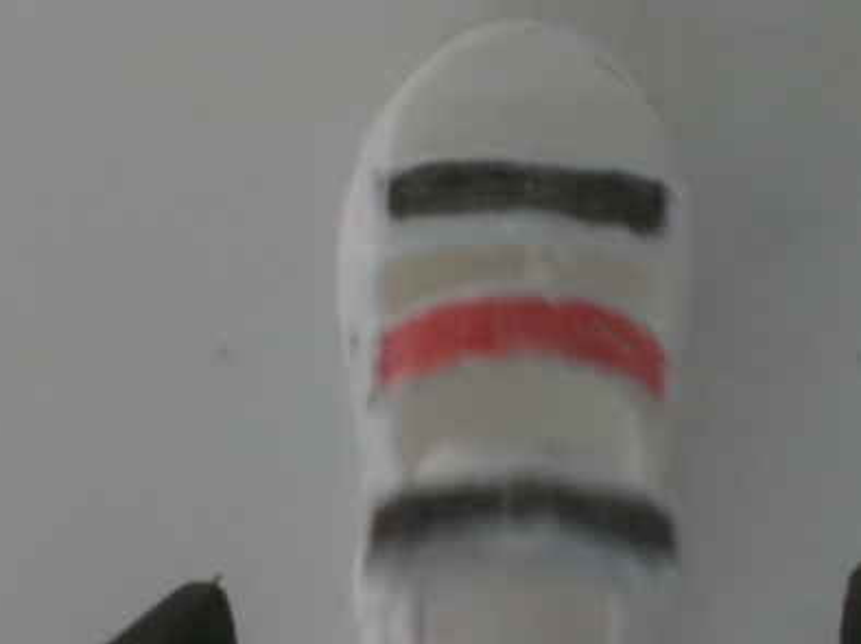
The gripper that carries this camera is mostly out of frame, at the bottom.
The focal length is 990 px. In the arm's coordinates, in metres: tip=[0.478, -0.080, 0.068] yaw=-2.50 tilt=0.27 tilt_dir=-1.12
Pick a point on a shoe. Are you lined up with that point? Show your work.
Shoe: at (512, 374)
Spot straight below the gripper: (530, 560)
Gap right in the image ≈ -0.001 m
Gap up in the image ≈ 0.028 m
Image right, in the arm's axes = (cos(yaw), sin(yaw)) = (cos(-2.50), sin(-2.50)) = (-0.801, -0.598)
Image up, in the arm's axes = (-sin(yaw), cos(yaw)) = (0.598, -0.801)
Move = gap right · image right + gap up · image up = -0.001 · (-0.801, -0.598) + 0.028 · (0.598, -0.801) = (0.018, -0.022) m
Goal = tip + move = (0.478, -0.080) + (0.018, -0.022) = (0.496, -0.102) m
Length of the move = √(0.018² + (-0.022)²) = 0.028 m
Lined up (within 0.02 m)? 0.028 ≥ 0.02, so no
